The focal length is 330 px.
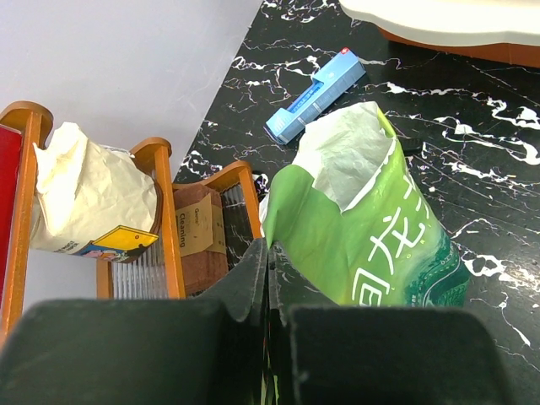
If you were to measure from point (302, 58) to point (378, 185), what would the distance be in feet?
1.401

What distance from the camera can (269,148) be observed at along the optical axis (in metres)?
0.540

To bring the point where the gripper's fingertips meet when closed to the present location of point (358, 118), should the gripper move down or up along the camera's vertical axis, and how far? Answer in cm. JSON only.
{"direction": "up", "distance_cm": 7.6}

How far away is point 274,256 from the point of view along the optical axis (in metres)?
0.120

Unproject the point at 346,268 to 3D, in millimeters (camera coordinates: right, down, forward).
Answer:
(44, 37, 193)

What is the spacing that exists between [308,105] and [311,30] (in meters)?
0.176

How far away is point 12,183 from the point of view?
31.3 centimetres

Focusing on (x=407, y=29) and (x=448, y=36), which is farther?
(x=407, y=29)

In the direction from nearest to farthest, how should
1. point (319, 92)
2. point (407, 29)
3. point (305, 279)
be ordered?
point (305, 279) < point (407, 29) < point (319, 92)

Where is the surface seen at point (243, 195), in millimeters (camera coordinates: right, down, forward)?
(-46, -17, 541)

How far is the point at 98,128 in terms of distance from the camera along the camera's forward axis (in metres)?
0.507

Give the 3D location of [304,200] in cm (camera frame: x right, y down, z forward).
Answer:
(1.6, -0.3, 16.3)

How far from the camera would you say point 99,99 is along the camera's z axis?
496 millimetres

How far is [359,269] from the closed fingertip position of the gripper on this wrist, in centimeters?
7.9

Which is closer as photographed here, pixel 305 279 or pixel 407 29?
pixel 305 279

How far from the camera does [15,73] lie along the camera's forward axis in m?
0.410

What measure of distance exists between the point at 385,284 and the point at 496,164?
0.799 feet

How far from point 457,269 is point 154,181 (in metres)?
0.336

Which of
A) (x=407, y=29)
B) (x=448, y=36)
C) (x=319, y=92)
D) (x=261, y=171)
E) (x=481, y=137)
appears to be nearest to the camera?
(x=448, y=36)

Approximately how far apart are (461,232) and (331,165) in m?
0.241

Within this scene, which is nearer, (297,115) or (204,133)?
(297,115)

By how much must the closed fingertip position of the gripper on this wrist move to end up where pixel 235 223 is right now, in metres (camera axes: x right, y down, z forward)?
(-0.055, 0.009, 0.386)

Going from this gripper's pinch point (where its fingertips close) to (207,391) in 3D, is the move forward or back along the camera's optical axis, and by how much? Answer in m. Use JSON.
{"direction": "back", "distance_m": 0.115}

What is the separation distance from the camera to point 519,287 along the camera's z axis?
1.053 ft

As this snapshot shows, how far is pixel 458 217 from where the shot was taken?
366 mm

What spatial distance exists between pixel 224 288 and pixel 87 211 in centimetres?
28.0

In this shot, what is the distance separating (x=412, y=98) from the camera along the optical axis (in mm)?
432
